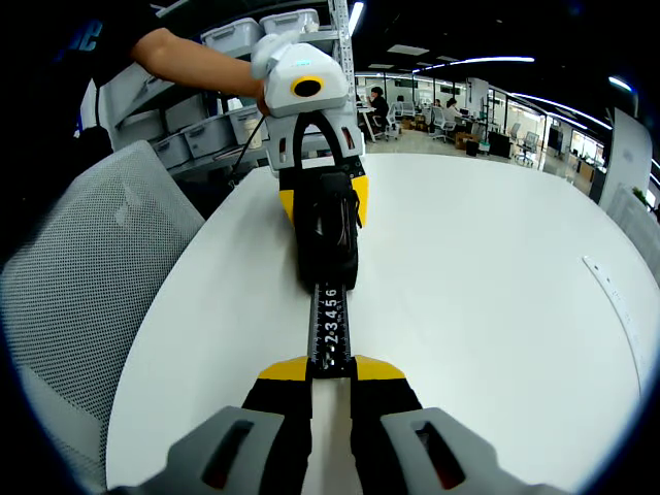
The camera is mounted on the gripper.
Could you tell me the width of the tape measure? A rough figure will do.
Roughly 24mm
Estimate the distance from the camera to the tape measure. A rough figure will do.
Roughly 139mm
